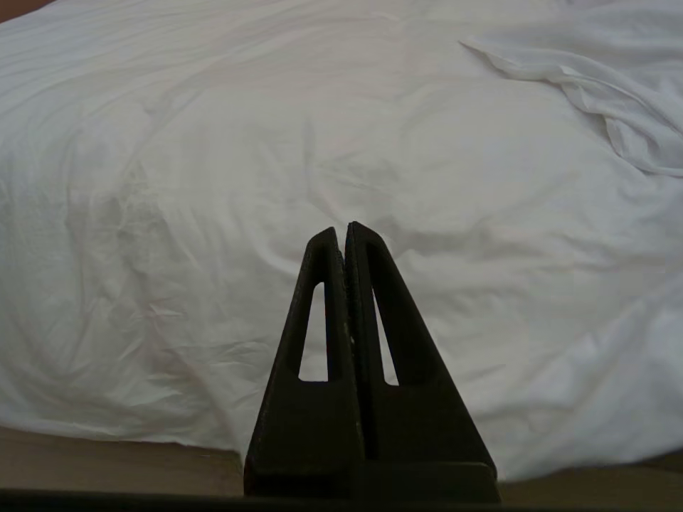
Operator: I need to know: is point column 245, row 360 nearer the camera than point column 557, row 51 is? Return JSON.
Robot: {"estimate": true}
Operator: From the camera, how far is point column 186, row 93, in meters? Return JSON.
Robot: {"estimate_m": 0.558}
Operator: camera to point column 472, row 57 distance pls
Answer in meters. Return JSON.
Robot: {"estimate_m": 0.692}
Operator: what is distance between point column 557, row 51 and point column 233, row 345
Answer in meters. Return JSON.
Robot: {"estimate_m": 0.531}
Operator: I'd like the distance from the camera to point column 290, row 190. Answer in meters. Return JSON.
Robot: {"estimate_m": 0.493}
